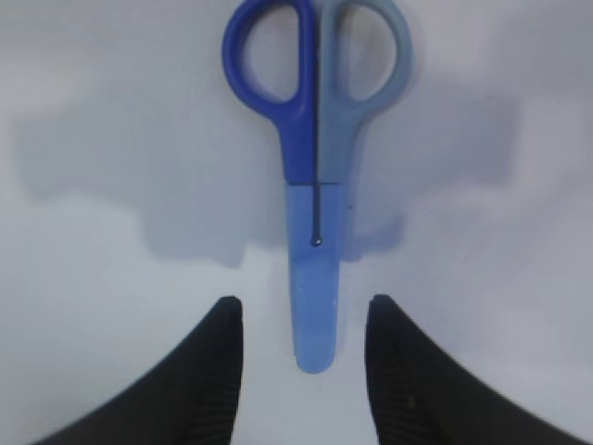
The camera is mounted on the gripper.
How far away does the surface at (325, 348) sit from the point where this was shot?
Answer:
The camera is 15.7 cm from the surface at (325, 348).
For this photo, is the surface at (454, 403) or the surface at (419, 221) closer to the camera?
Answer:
It looks like the surface at (454, 403) is nearer.
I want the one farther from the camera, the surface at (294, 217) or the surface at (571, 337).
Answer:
The surface at (571, 337) is more distant.
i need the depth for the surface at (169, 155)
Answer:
Depth: 14.3 cm.
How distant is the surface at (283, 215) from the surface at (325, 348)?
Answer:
About 4.8 cm apart.
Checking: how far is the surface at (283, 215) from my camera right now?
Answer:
Maybe 15.0 cm.
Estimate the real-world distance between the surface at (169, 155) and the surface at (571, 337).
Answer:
Around 15.6 cm.
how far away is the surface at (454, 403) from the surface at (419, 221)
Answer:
About 8.6 cm.
